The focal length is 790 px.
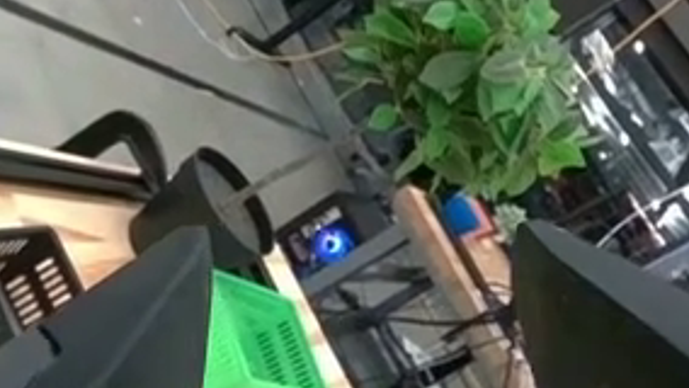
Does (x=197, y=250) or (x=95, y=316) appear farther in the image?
(x=197, y=250)

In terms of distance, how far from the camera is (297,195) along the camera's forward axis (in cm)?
374.5

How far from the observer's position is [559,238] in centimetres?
10.1

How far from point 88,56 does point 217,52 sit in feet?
4.60

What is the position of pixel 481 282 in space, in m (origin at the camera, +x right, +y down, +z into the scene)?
(0.364, 0.234, 2.185)

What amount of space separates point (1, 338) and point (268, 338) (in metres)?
0.34

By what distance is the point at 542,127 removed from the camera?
621mm

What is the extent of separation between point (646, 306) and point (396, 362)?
10.387 ft

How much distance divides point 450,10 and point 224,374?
354 mm

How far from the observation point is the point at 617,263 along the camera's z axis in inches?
3.67

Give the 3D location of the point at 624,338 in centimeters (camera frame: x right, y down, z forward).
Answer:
(2.7, 1.4, 8.0)

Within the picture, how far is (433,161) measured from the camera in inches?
26.01

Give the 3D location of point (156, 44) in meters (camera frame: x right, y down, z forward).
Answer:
(-0.849, -0.672, 3.443)

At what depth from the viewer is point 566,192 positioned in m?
4.51

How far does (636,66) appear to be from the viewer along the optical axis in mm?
4587

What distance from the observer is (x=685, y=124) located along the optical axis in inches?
179.66

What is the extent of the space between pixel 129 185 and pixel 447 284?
1.46 metres

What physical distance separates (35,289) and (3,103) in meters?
1.85

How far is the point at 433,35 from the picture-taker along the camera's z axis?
59.0 cm
